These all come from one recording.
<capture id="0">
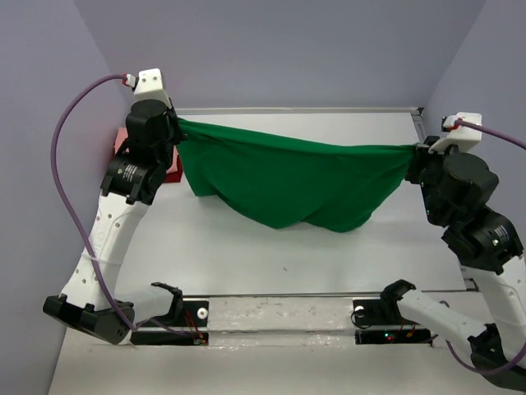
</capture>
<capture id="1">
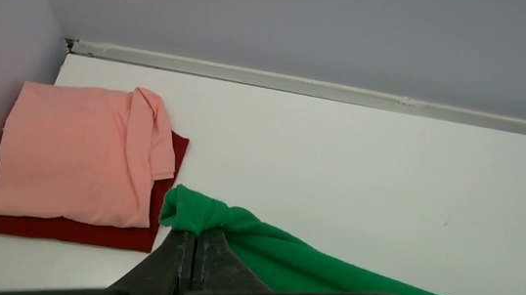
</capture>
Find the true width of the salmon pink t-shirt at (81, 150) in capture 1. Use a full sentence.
The width of the salmon pink t-shirt at (81, 150) in capture 1 is 23 centimetres.
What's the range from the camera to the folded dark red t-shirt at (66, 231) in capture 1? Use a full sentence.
Relative to the camera, the folded dark red t-shirt at (66, 231) in capture 1 sits at a depth of 50 centimetres.
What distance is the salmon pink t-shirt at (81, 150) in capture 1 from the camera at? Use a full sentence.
The distance between the camera and the salmon pink t-shirt at (81, 150) in capture 1 comes out to 52 centimetres.
